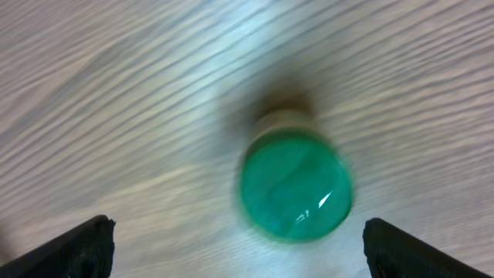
What's the z-distance of the green-lidded jar from the camera?
(A) 14.3 cm (B) 23.8 cm
Answer: A
How wide must the gripper open to fit around the green-lidded jar?
(A) 6.2 cm (B) 9.6 cm (C) 4.1 cm (D) 14.7 cm
Answer: A
